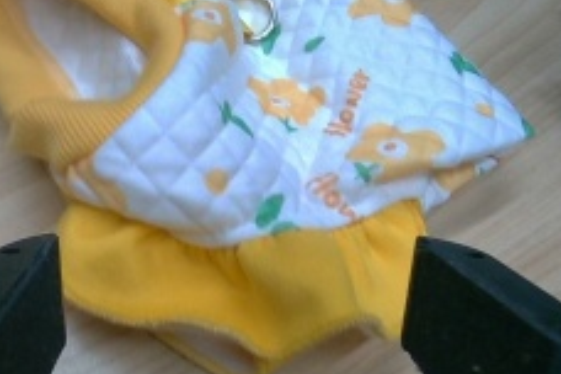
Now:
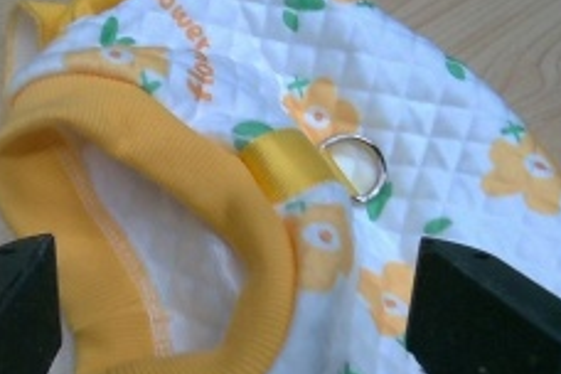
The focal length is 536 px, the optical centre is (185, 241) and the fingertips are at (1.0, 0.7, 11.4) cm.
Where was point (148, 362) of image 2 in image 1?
[61, 102]
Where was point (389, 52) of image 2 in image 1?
out of view
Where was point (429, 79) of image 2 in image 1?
out of view
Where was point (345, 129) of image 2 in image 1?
out of view
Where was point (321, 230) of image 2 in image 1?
[206, 12]
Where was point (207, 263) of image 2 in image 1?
[121, 62]
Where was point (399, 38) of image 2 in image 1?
out of view
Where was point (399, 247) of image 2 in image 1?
[287, 69]
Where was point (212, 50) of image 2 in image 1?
out of view
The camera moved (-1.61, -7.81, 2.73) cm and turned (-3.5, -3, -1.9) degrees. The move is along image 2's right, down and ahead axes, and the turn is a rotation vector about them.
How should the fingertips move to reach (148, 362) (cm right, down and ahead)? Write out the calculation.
In image 1: (61, 102)
Lens distortion: small
With the camera's turn undone = (61, 102) rotated by (3.5, 3, 1.9) degrees = (94, 64)
Shift in y = 64 - 362 = -298 px
Pixels from centre = 64 - 241 = -177 px
Depth = (focal length * move down - pixels from centre * move ahead) / shift = (536 * (-7.81) - (-177) * 2.73) / (-298) = (-4186.16 - (-483.21)) / (-298) = -3702.95 / (-298) = 12.4 cm
Right of the camera = (x - centre x) * depth / focal length = (148 - 185) * 12.4 / 536 = -0.9 cm
Down from the camera = (y - centre y) * depth / focal length = (362 - 241) * 12.4 / 536 = 2.8 cm
From the fingertips = (right, down, depth) - fingertips = (-0.9, 2.8, 12.4) - (1.0, 0.7, 11.4) = (-1.9, 2.1, 1.0) cm
Would the fingertips close on that exact spot? no
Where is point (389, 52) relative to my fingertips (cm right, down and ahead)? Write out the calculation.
In image 1: out of view, so can't triangulate
Depth ≈ 17.5 cm
Right of the camera = (x - centre x) * depth / focal length = (389 - 185) * 17.5 / 536 = 6.7 cm
Down from the camera = (y - centre y) * depth / focal length = (52 - 241) * 17.5 / 536 = -6.2 cm
From the fingertips = (right, down, depth) - fingertips = (6.7, -6.2, 17.5) - (1.0, 0.7, 11.4) = (5.7, -6.9, 6.1) cm
Would the fingertips close on that exact spot? no
